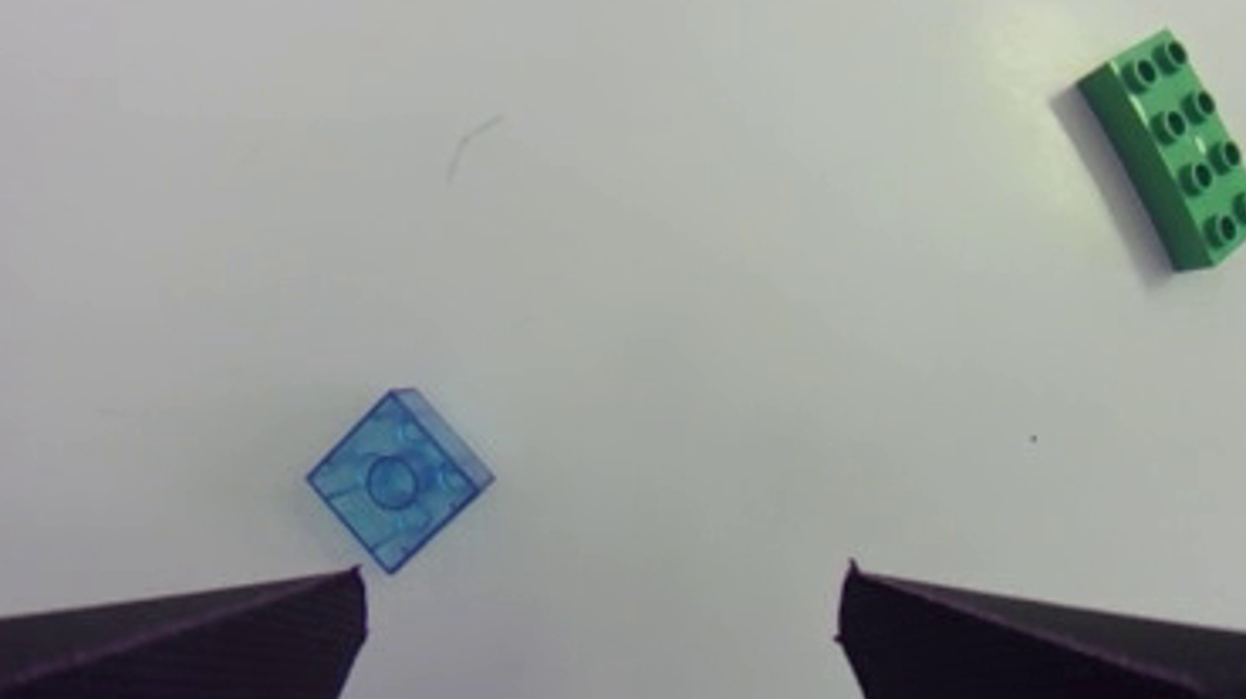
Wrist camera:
How wide do my fingers need to spread to hold the small blue brick at (x=400, y=477)? [centimeters] Return JSON.

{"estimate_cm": 3.4}

Report the depth value at the green brick at (x=1173, y=150). [centimeters] Return JSON.

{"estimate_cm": 15.6}

what is distance of the small blue brick at (x=400, y=477) to the camera
[centimeters] Return JSON.

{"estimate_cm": 17.1}

